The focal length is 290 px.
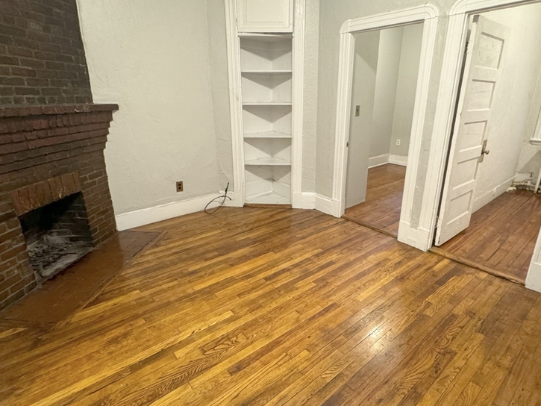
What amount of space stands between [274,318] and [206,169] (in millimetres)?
2243

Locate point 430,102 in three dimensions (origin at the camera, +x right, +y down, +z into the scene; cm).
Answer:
(137, -85, 239)

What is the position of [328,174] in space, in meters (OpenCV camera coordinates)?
(0.71, -0.35, 3.45)

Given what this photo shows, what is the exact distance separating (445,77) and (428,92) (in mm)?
168

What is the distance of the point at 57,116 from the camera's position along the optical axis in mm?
2289

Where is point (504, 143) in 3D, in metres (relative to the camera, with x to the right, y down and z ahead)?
(3.08, -0.78, 3.64)

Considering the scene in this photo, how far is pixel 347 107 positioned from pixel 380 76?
2.87 metres

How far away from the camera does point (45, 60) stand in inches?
89.6

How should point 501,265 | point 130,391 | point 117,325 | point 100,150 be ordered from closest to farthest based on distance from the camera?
point 130,391 < point 117,325 < point 501,265 < point 100,150

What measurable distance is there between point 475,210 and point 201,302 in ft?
11.4

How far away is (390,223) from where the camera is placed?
10.6ft

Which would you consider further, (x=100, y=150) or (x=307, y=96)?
(x=307, y=96)

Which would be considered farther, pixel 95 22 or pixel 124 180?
pixel 124 180

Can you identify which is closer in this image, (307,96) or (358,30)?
(358,30)

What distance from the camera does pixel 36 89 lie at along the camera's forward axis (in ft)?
7.30

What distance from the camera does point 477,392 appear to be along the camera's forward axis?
1.39 m

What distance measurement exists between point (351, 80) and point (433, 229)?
5.62 ft

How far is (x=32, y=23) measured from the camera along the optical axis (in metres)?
2.16

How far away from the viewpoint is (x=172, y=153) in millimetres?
3338

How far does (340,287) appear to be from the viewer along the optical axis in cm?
219

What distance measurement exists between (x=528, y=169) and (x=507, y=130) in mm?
1238

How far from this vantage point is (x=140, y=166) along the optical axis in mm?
3162

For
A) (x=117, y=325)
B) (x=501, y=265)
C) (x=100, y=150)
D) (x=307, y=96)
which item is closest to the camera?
(x=117, y=325)
